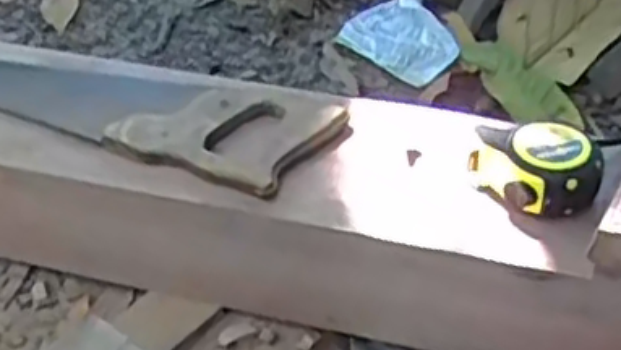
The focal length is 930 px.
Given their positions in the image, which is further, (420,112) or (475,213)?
(420,112)

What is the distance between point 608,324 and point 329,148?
27.5cm

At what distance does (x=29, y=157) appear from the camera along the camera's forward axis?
32.48 inches

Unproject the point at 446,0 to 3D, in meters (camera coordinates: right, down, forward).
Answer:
(0.183, -0.234, 1.251)

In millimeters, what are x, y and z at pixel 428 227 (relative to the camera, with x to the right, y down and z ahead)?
(94, 42, 744)

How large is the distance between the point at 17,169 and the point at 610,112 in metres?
0.642

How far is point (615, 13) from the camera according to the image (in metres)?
1.141

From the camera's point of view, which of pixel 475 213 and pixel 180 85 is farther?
pixel 180 85

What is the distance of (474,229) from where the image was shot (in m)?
0.742

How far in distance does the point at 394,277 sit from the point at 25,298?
376 mm

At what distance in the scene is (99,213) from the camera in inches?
32.64

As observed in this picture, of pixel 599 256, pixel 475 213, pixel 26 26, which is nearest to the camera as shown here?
pixel 599 256

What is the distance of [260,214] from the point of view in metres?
0.771

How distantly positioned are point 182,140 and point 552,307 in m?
0.340

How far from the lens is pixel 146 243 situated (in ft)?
2.765

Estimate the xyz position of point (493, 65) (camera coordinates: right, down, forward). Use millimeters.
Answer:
(218, -130, 1111)

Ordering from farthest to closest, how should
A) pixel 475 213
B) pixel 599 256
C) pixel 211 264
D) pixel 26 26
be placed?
1. pixel 26 26
2. pixel 211 264
3. pixel 475 213
4. pixel 599 256

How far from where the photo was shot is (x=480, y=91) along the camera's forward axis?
1083mm

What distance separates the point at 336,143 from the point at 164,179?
0.508ft

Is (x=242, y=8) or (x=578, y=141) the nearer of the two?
(x=578, y=141)

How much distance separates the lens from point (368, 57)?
3.844ft

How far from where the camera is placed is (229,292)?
0.854m

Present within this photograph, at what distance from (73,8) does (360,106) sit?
1.967 ft
